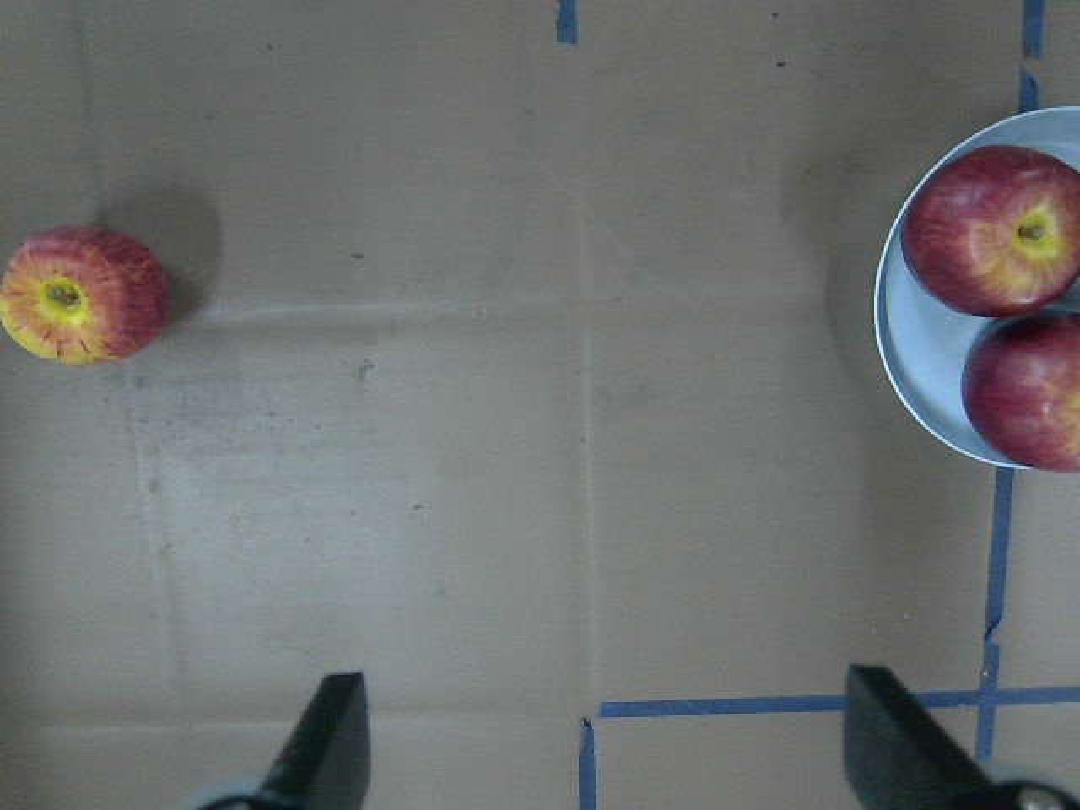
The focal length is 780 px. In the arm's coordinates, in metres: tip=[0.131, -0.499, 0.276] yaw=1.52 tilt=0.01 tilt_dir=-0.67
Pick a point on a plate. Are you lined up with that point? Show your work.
Plate: pixel (923, 338)
Where the gripper would land: (572, 457)
Gap right in the image ~ 0.182 m
Gap up in the image ~ 0.061 m
Image right, in the arm's axes = (cos(yaw), sin(yaw)) = (cos(1.52), sin(1.52)) = (0.051, 0.999)
Image up, in the arm's axes = (-sin(yaw), cos(yaw)) = (-0.999, 0.051)
Move = gap right * image right + gap up * image up = 0.182 * (0.051, 0.999) + 0.061 * (-0.999, 0.051) = (-0.052, 0.185) m
Target = tip + move = (0.131, -0.499) + (-0.052, 0.185) = (0.079, -0.314) m
Length of the move = sqrt((-0.052)**2 + 0.185**2) = 0.192 m
Lined up (within 0.02 m)? 0.192 >= 0.02, so no
